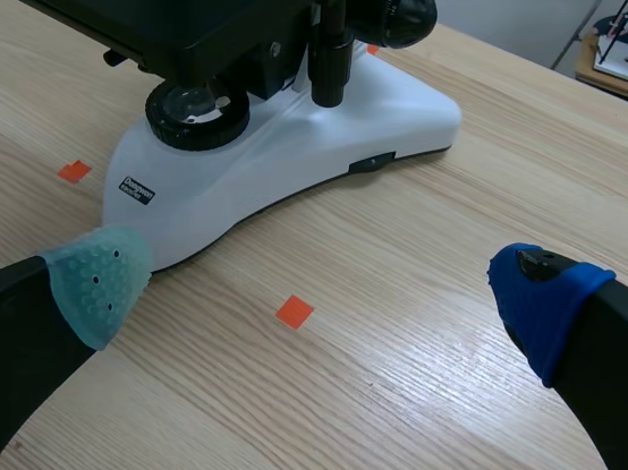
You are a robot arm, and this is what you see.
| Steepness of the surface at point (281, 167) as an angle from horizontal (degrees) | 85 |
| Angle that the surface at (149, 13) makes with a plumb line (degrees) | 84 |
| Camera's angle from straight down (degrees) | 33 |
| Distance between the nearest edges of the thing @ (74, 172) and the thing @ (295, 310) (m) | 0.196 |
